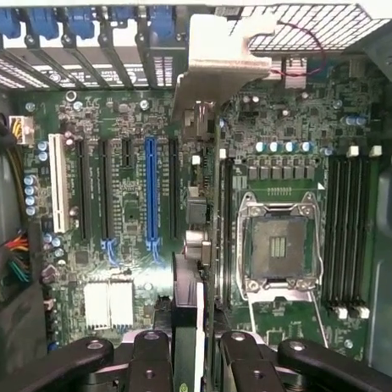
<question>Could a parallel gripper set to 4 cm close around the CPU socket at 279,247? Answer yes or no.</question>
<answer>No.</answer>
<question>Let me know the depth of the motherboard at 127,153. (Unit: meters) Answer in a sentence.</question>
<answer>In this image, the depth of the motherboard at 127,153 is roughly 0.289 m.</answer>
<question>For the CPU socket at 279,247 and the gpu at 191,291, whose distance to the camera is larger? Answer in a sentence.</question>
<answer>From the camera's viewpoint, the farther of the CPU socket at 279,247 and the gpu at 191,291 is the CPU socket.</answer>
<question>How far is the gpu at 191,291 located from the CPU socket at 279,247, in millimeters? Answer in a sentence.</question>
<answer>The CPU socket at 279,247 lies at a distance from the gpu at 191,291 of about 200 mm.</answer>
